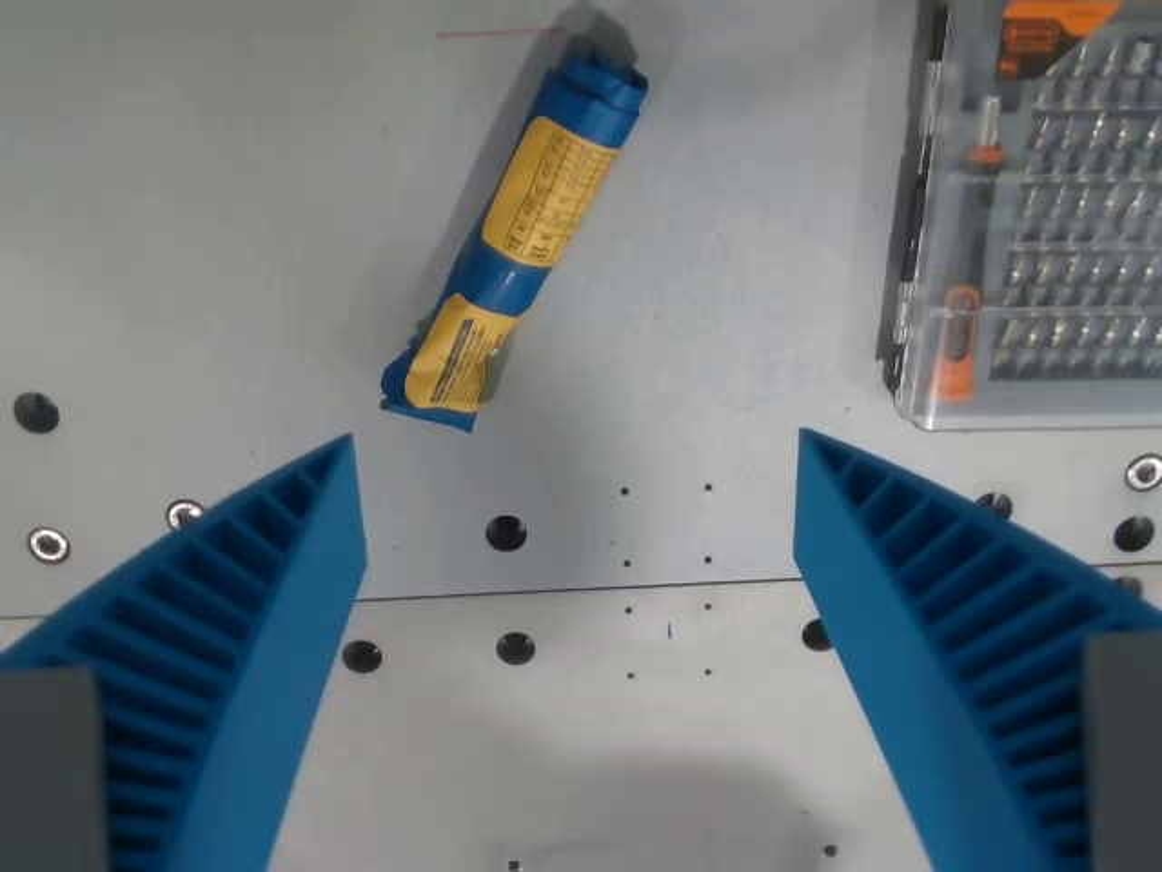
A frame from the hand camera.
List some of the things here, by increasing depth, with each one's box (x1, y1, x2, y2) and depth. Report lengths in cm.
blue yellow snack wrapper: [381, 54, 646, 431]; 37.2 cm
metal screwdriver bit: [1100, 40, 1126, 80]; 39.0 cm
metal screwdriver bit: [1069, 42, 1093, 80]; 39.0 cm
metal screwdriver bit: [1088, 113, 1113, 151]; 39.9 cm
metal screwdriver bit: [1029, 114, 1055, 153]; 40.0 cm
metal screwdriver bit: [1059, 116, 1086, 153]; 40.0 cm
metal screwdriver bit: [1113, 118, 1135, 153]; 40.1 cm
metal screwdriver bit: [1008, 253, 1033, 285]; 41.8 cm
metal screwdriver bit: [1037, 254, 1059, 285]; 41.9 cm
metal screwdriver bit: [1062, 254, 1089, 285]; 42.0 cm
metal screwdriver bit: [1115, 254, 1140, 285]; 42.1 cm
metal screwdriver bit: [999, 318, 1026, 349]; 42.9 cm
orange black screwdriver: [931, 94, 1006, 403]; 43.4 cm

